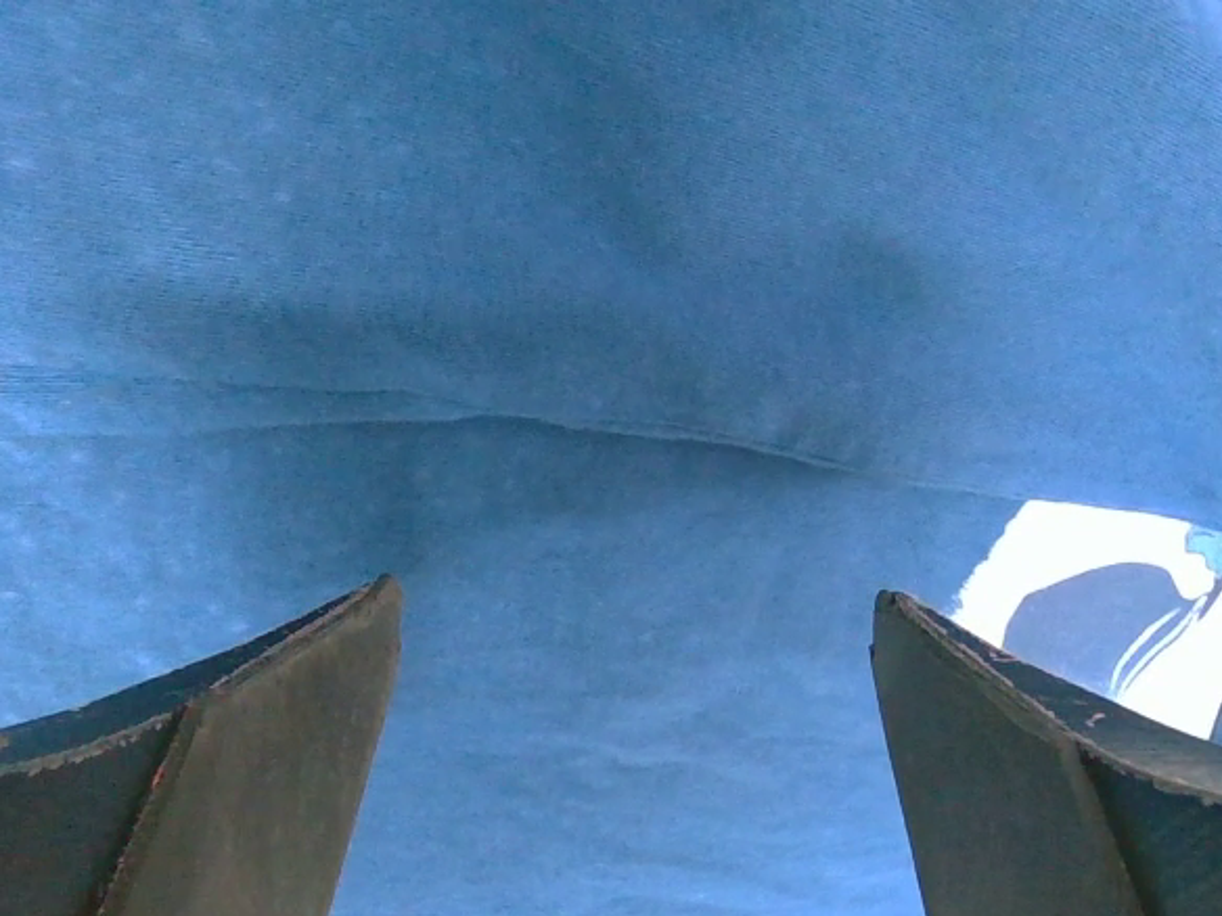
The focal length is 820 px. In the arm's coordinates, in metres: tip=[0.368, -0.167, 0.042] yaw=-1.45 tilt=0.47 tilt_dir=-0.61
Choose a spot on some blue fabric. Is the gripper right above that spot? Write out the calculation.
Blue fabric: pixel (653, 329)
Where the gripper would land: (595, 522)
Gap right in the picture: about 0.012 m
Gap up in the picture: about 0.042 m
Picture right, in the arm's axes = (cos(yaw), sin(yaw)) = (cos(-1.45), sin(-1.45)) = (0.121, -0.993)
Picture up, in the arm's axes = (-sin(yaw), cos(yaw)) = (0.993, 0.121)
Move = gap right * picture right + gap up * picture up = 0.012 * (0.121, -0.993) + 0.042 * (0.993, 0.121) = (0.043, -0.007) m
Target = tip + move = (0.368, -0.167) + (0.043, -0.007) = (0.411, -0.174) m
Distance to move = sqrt(0.043^2 + (-0.007)^2) = 0.044 m
Lined up (within 0.02 m)? 0.044 >= 0.02, so no
